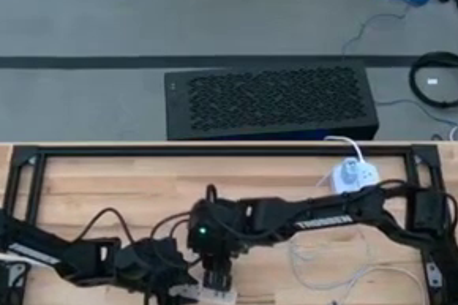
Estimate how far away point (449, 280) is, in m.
0.885
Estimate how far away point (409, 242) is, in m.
0.736
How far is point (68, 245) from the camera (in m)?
0.819
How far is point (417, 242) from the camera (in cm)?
73.1
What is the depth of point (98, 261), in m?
0.866
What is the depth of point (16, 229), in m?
0.721
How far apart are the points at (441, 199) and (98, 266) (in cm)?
55.5
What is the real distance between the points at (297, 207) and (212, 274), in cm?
24.0
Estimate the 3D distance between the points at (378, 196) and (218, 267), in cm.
35.9
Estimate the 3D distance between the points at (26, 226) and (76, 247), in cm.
11.0
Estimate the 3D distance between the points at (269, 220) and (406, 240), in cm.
21.2
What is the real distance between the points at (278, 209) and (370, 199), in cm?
15.4
